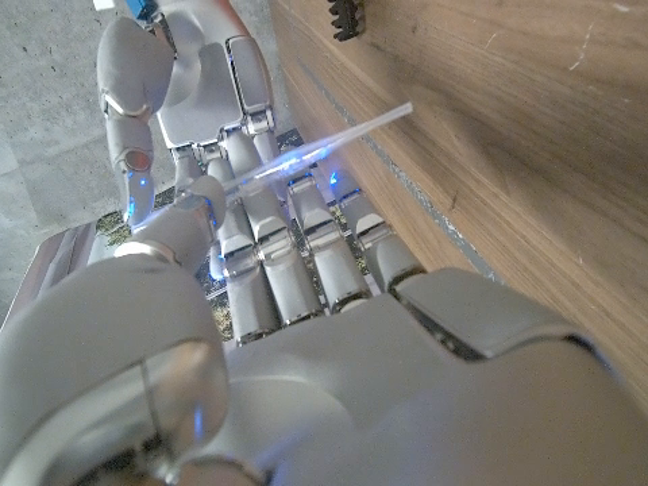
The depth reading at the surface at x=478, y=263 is 30.0 centimeters.
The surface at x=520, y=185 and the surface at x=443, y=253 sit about 14.1 centimeters from each other.
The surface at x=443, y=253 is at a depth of 35.8 centimeters.
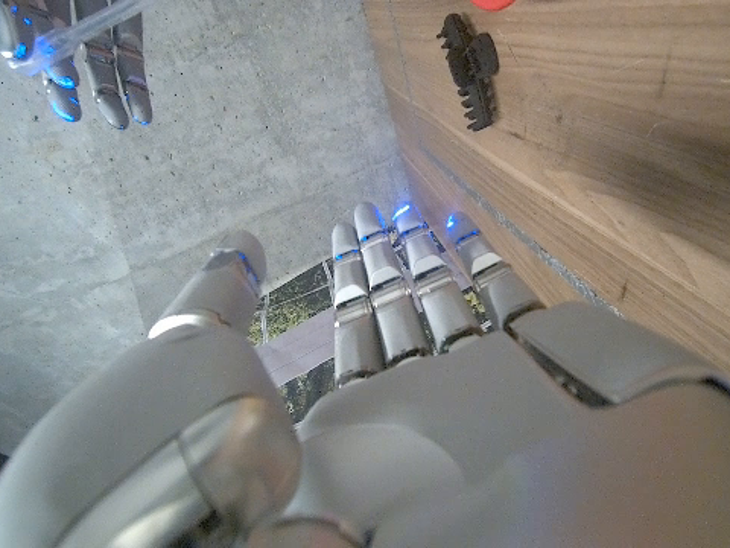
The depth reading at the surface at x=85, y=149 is 83.1 centimeters.
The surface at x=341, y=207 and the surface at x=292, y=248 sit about 18.7 centimeters from each other.
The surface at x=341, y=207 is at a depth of 101.7 centimeters.
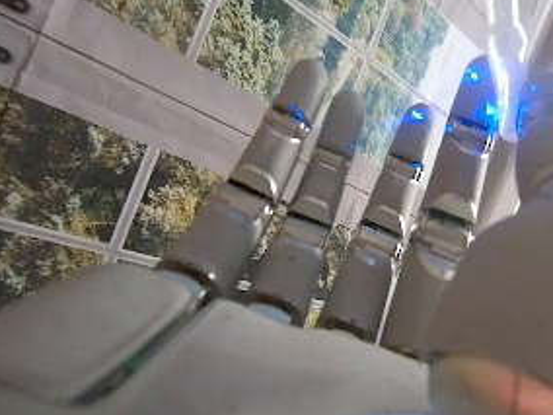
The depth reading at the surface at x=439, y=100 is 65.1 centimeters.
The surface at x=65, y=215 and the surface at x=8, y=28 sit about 16.5 centimeters from each other.
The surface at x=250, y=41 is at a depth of 55.3 centimeters.
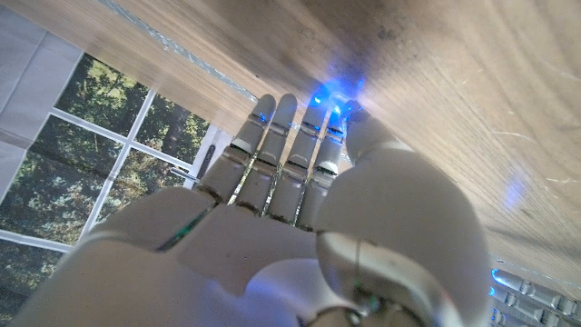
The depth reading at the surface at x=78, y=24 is 24.4 centimeters.
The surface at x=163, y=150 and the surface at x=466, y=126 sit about 46.6 centimeters from each other.
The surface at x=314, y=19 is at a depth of 10.3 centimeters.
